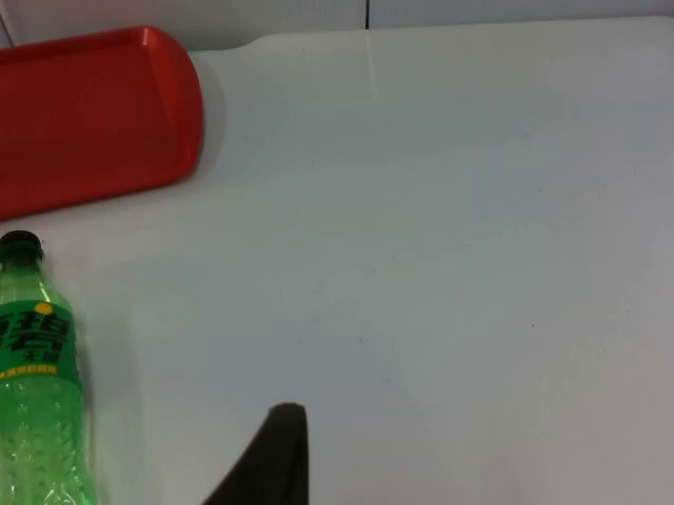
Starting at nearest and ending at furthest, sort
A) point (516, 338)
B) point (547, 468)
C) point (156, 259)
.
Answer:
point (547, 468) < point (516, 338) < point (156, 259)

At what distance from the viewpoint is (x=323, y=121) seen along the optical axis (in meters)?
0.63

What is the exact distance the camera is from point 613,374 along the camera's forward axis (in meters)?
0.45

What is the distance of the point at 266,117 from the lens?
0.64 metres

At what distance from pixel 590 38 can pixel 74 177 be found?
56.5 cm

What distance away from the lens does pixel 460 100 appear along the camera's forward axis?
65.1 cm

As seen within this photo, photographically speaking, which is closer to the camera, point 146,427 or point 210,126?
point 146,427

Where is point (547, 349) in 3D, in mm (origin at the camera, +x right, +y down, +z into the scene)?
(151, 56, 461)

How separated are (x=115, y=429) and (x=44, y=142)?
318 mm

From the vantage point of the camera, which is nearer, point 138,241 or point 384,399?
point 384,399

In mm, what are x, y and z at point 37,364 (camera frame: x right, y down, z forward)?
(-180, 57, 392)

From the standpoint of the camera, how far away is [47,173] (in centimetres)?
58.1

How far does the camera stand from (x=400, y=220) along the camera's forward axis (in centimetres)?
54.4

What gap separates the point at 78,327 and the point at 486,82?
1.516 ft

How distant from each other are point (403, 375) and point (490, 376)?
0.06 metres

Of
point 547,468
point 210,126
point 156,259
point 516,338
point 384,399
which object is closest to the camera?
point 547,468

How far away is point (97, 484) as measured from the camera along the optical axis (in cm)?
40.2

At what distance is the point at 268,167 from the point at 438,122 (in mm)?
175

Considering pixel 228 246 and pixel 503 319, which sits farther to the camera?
pixel 228 246

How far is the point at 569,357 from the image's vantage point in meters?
0.46

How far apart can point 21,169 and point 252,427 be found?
0.34 meters

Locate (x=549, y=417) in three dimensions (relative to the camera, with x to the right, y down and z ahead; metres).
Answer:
(0.141, 0.097, 0.427)

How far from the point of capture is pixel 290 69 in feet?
2.26
